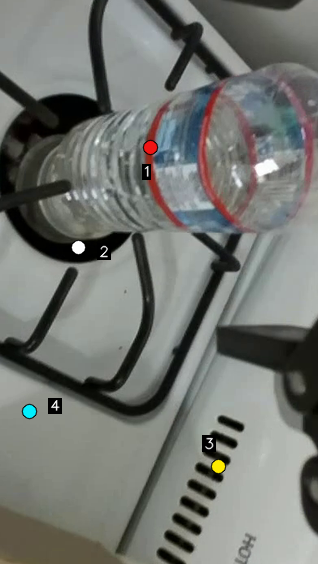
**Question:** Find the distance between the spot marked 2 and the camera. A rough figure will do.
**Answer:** The camera is 37 cm from the spot marked 2.

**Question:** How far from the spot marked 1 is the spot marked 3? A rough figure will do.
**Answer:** Roughly 21 cm.

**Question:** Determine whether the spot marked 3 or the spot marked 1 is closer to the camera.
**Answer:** Going with the spot marked 1.

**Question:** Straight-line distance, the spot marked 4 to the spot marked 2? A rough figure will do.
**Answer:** It comes to 10 cm.

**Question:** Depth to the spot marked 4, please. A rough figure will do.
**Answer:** Maybe 33 cm.

